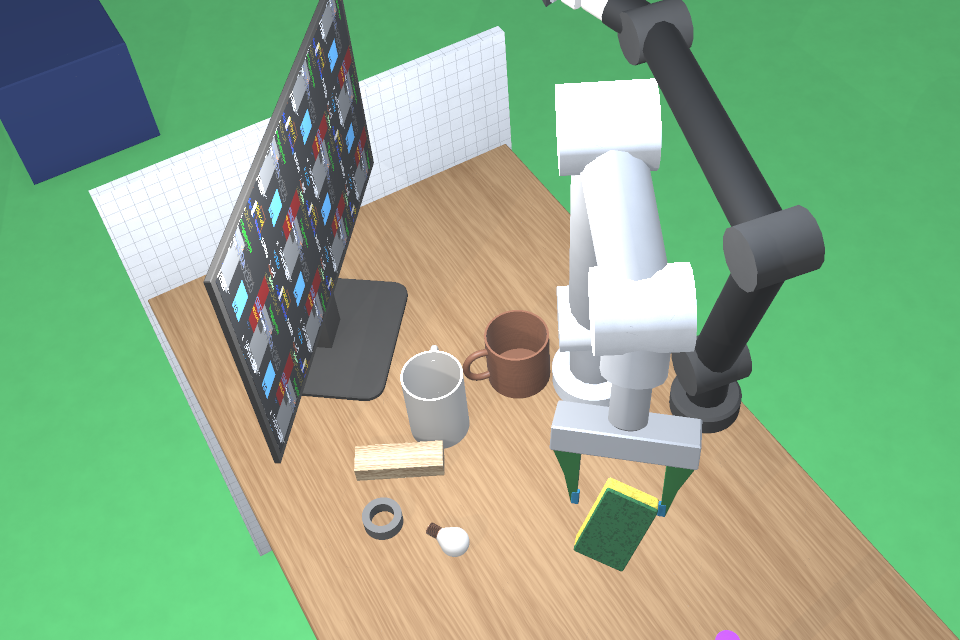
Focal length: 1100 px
Q1. From the camera's point of view, which is nearer: the mug at (514, 343) or the bulb at (450, 539)?
A1. bulb

Q2. Which is closest to the camera between the block at (399, 460) and the surface at (821, 194)?
A2. block at (399, 460)

Q3. Depth estimate for the surface at (746, 541), please. In feet, please. Number only.
A3. 4.5

Q4. What is the distance between the mug at (514, 343) and the bulb at (450, 539), measured point to point? In feet, please. Number only.
A4. 1.1

Q5. How much distance separates the camera from the surface at (259, 561)? In feet, please. Number only.
A5. 7.7

